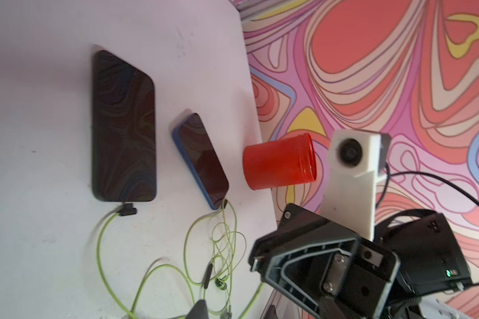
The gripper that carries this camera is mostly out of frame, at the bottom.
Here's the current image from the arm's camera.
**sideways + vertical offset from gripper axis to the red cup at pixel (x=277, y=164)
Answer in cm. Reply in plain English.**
The sideways and vertical offset from the gripper's axis to the red cup at pixel (x=277, y=164) is 3.2 cm right and 10.4 cm down.

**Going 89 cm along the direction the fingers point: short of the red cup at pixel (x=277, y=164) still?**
No.

